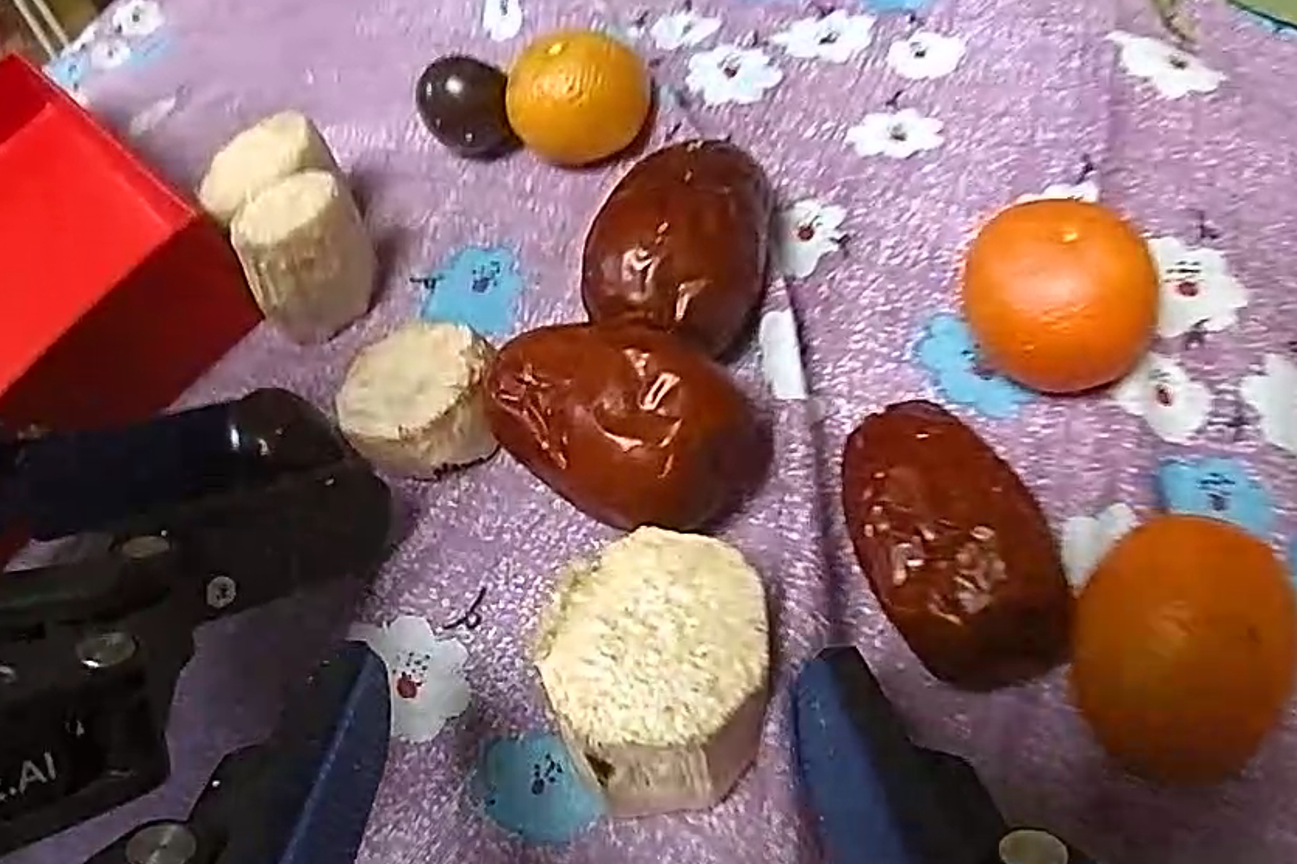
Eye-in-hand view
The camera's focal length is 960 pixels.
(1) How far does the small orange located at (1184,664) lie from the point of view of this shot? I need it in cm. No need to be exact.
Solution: ~9 centimetres
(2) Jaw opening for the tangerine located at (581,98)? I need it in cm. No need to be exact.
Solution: ~3 centimetres
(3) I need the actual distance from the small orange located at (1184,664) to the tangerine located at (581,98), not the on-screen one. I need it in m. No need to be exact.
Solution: ~0.17 metres
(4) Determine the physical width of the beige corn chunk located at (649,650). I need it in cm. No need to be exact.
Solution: ~3 centimetres
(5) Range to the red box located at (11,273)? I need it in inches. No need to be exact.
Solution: ~11 inches
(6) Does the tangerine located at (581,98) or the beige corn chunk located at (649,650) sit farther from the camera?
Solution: the tangerine
